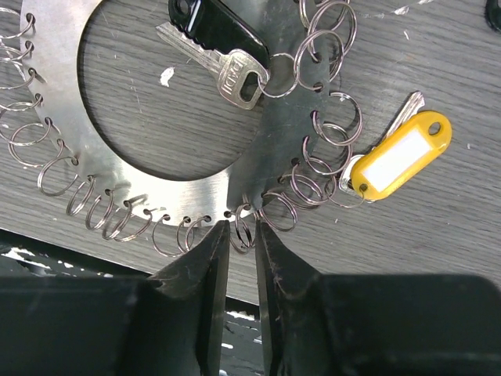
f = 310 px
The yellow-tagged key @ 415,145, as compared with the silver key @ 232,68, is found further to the right in the image.
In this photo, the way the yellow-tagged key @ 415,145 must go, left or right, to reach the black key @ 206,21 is left.
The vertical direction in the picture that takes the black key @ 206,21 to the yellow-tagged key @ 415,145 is down.
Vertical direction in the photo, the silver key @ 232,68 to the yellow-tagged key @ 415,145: down.
